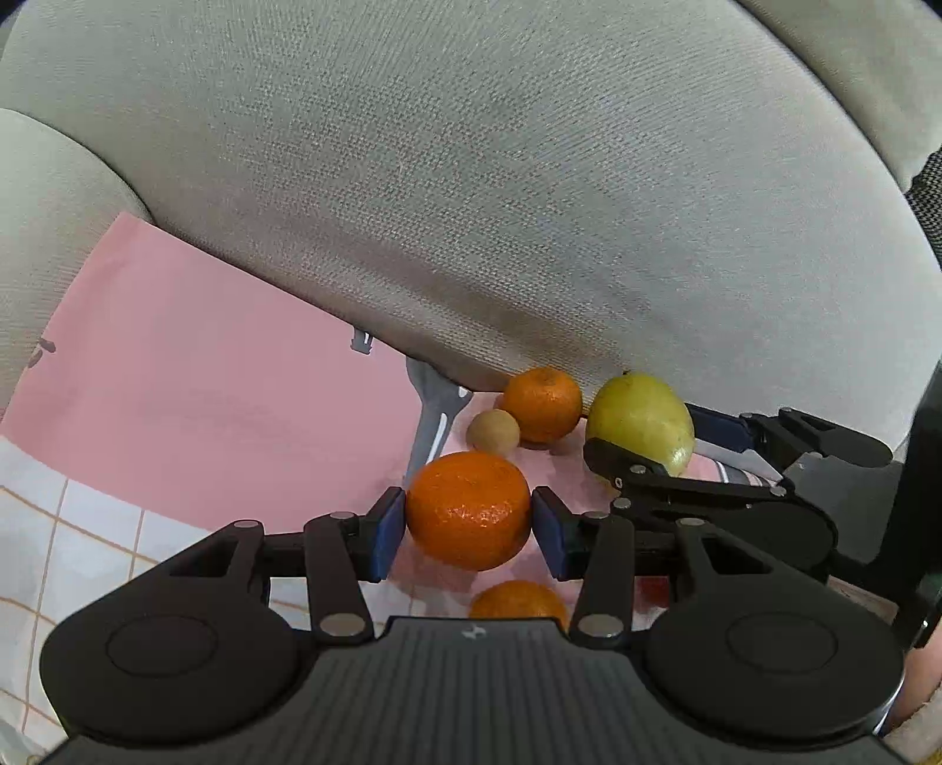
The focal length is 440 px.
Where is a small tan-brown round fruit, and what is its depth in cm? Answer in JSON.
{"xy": [492, 431], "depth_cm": 23.4}
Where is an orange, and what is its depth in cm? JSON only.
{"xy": [469, 500], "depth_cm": 13.3}
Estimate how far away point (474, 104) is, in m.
0.171
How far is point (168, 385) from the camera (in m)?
0.171
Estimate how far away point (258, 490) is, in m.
0.169
